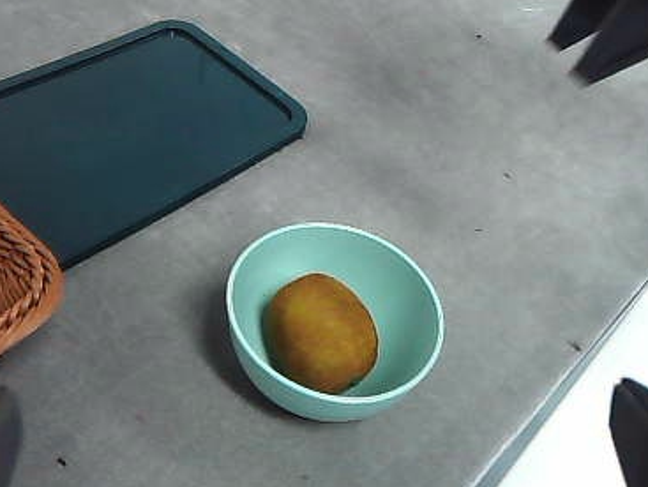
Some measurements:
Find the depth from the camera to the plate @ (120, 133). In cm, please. 56 cm.
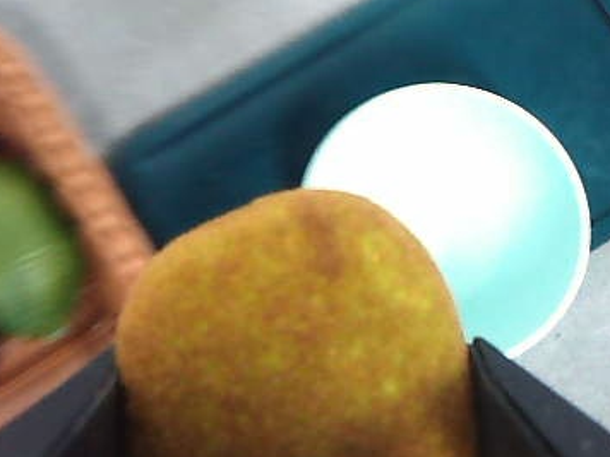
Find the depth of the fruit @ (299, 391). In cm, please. 10 cm.
